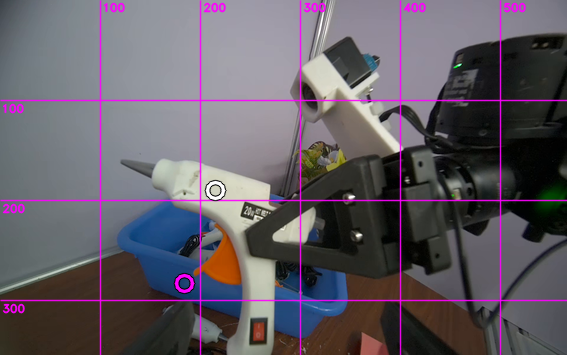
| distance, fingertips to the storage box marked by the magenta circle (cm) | 32.4 |
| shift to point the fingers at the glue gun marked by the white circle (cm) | left 4.2, then up 3.3 |
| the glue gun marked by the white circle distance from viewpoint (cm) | 12.2 |
